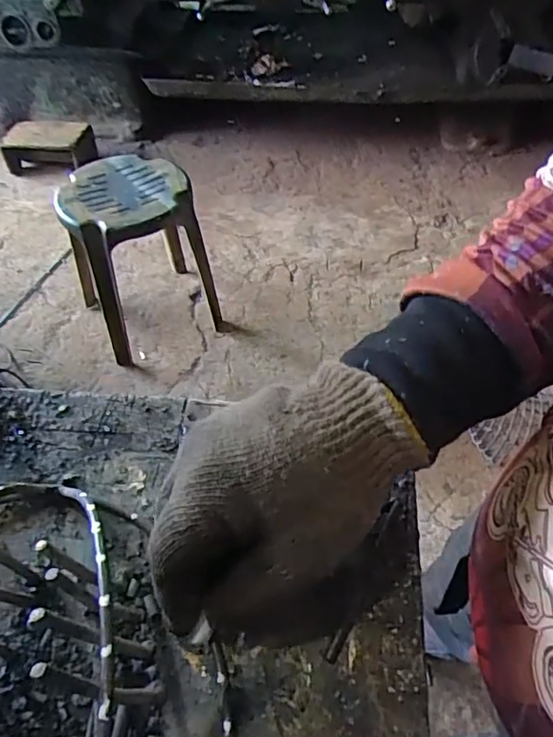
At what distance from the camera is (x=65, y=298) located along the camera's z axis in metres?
1.714

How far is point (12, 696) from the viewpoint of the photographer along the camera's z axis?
10.31 inches

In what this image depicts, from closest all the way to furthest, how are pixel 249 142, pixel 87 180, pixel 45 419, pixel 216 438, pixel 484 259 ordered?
1. pixel 216 438
2. pixel 484 259
3. pixel 45 419
4. pixel 87 180
5. pixel 249 142

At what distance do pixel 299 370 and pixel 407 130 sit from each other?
118.3 centimetres

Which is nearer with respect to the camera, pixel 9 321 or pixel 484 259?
pixel 484 259

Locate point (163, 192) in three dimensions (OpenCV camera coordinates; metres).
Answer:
(-0.271, -0.425, 1.342)

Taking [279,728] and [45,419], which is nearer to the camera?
[279,728]

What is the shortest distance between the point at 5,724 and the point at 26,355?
144.2 cm

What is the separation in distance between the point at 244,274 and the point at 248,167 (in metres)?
0.597

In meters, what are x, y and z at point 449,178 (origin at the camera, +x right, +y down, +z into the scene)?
(0.647, -0.711, 2.091)

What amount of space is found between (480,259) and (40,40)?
220.9cm

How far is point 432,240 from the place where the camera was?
6.139 ft

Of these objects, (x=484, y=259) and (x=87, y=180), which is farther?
(x=87, y=180)

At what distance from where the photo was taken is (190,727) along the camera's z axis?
25.3cm

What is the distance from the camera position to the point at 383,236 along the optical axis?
1.901m

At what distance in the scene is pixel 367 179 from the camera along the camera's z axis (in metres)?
2.107

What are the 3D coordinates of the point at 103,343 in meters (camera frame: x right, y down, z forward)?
(-0.483, -0.068, 1.555)

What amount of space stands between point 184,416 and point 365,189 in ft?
6.194

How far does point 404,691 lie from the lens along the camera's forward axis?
0.828 feet

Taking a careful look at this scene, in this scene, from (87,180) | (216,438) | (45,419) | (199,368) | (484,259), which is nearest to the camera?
(216,438)

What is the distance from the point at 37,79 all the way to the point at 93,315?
1123 millimetres

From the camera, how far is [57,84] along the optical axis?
216.3 cm

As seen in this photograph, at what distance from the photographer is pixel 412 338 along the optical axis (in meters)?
0.257
